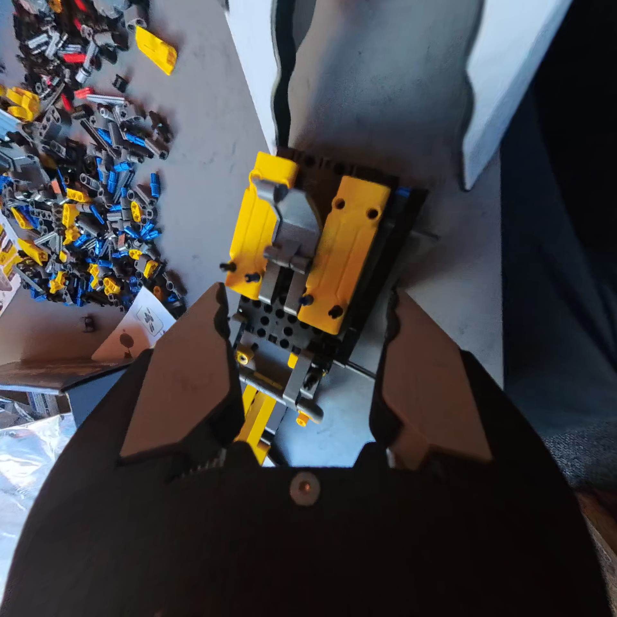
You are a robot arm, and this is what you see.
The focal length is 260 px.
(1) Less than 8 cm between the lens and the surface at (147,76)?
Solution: no
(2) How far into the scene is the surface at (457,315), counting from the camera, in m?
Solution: 0.142 m
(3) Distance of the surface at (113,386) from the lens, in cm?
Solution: 7.5 cm
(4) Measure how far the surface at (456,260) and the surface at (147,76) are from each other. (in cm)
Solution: 24.1 cm
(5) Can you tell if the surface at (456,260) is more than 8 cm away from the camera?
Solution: yes
